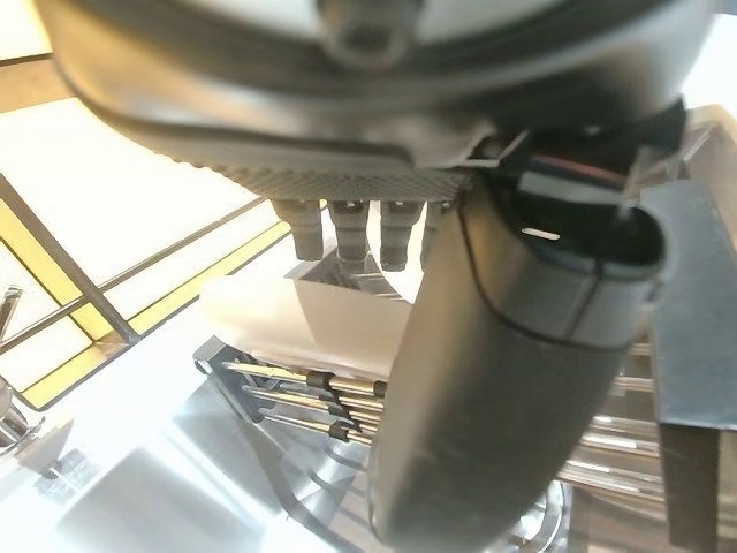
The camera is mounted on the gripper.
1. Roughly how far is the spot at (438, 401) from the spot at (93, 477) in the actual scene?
12.8 inches
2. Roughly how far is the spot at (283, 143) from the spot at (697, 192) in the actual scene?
9.0 inches
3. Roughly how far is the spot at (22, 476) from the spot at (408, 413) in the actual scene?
12.8 inches
